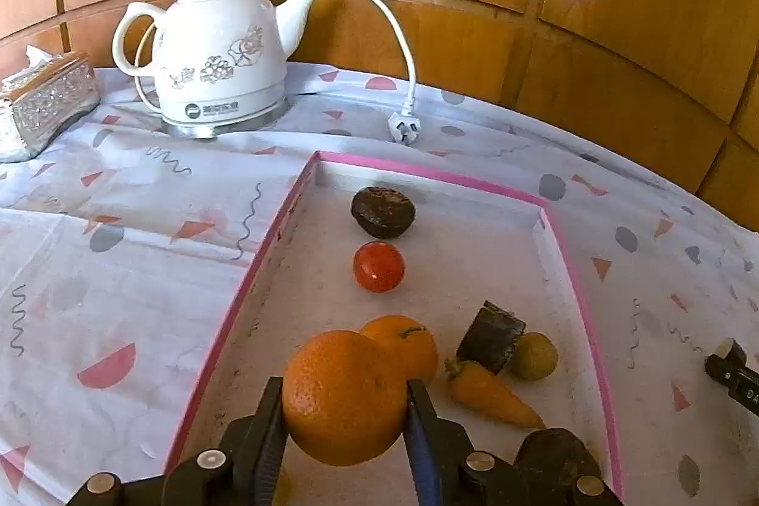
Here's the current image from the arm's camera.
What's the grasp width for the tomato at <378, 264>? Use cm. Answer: 3
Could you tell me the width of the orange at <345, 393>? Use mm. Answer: 34
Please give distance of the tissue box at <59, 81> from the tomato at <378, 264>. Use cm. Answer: 49
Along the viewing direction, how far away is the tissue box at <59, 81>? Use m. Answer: 0.33
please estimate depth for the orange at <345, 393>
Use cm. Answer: 9
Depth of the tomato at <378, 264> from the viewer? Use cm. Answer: 20
